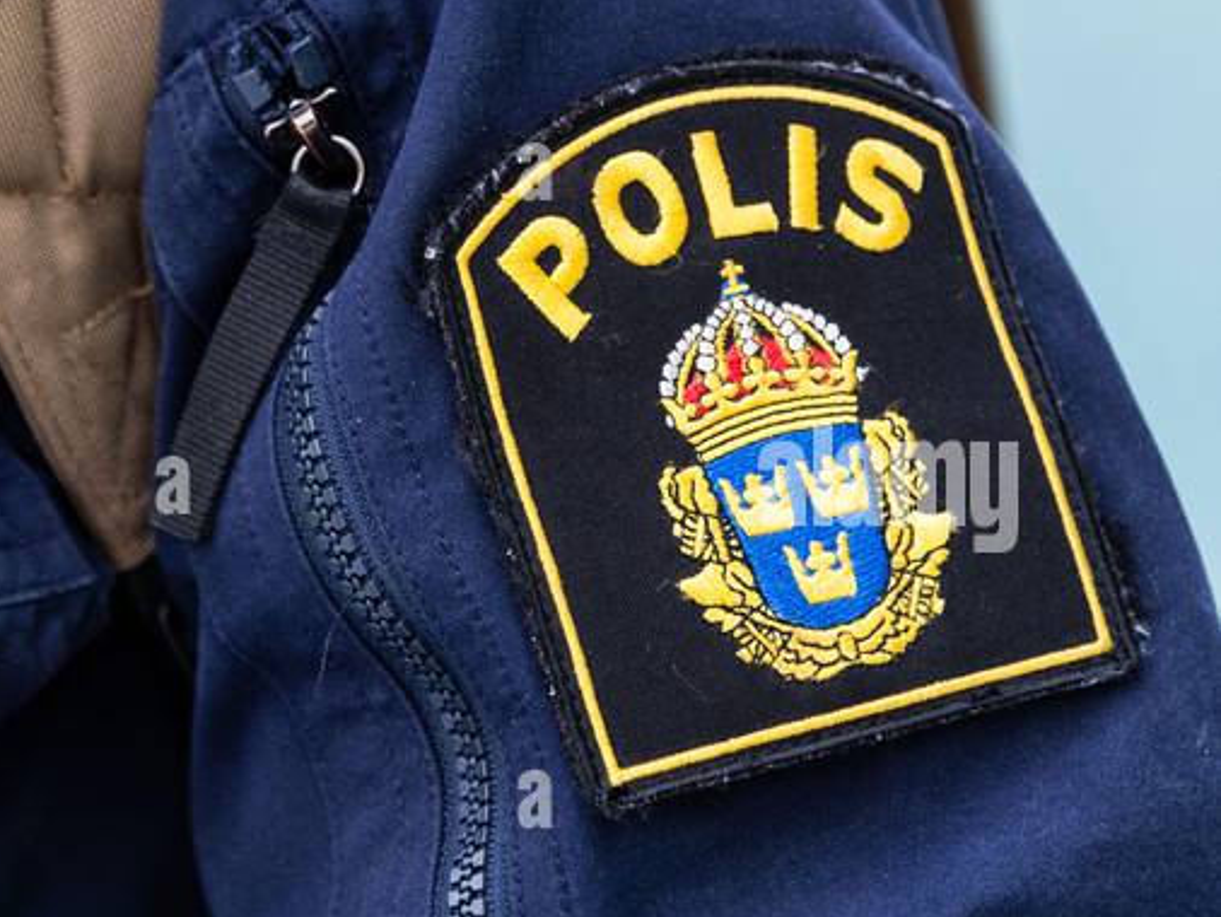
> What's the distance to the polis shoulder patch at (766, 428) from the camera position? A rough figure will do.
74 centimetres from the camera.
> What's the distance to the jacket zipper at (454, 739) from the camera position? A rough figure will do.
74 centimetres from the camera.
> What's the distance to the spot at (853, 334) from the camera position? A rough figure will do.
74 centimetres from the camera.
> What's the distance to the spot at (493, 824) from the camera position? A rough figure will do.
73 centimetres from the camera.
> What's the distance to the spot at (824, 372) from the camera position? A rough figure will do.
74 centimetres from the camera.
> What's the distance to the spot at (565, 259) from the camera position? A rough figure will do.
74 centimetres from the camera.
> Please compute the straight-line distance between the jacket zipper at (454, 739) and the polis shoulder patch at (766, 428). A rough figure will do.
About 6 centimetres apart.
